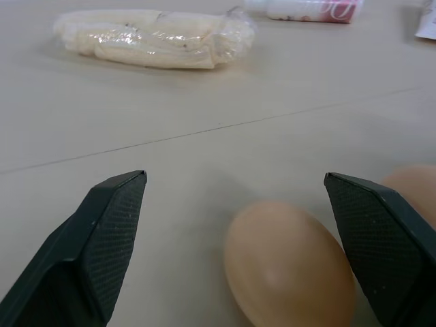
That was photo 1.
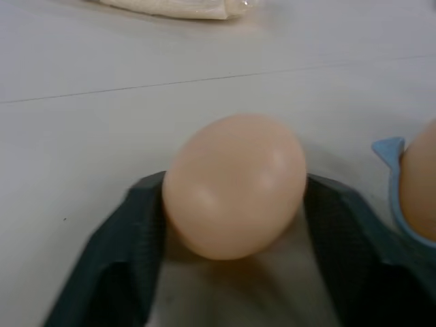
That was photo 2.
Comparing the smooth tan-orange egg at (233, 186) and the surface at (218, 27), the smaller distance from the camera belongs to the smooth tan-orange egg at (233, 186).
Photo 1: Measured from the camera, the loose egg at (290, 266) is 3.3 inches away.
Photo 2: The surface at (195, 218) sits 2.9 inches from the camera.
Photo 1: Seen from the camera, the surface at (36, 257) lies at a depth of 2.3 inches.
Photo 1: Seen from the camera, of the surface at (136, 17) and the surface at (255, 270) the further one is the surface at (136, 17).
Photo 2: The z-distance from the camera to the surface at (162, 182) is 3.4 inches.
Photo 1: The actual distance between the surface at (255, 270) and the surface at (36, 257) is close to 2.4 inches.
